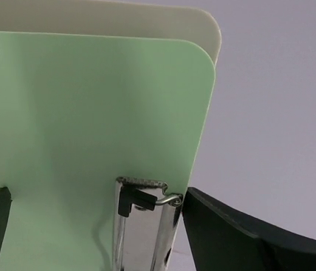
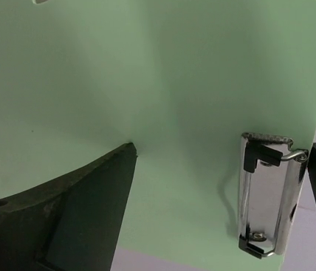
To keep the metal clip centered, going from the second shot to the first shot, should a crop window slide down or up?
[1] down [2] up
[1]
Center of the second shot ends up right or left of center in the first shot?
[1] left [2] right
[1]
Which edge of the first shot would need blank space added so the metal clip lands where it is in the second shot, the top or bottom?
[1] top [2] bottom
[2]
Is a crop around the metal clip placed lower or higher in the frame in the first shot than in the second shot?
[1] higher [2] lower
[2]
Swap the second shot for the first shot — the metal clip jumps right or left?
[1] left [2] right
[1]
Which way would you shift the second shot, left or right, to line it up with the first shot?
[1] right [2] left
[2]
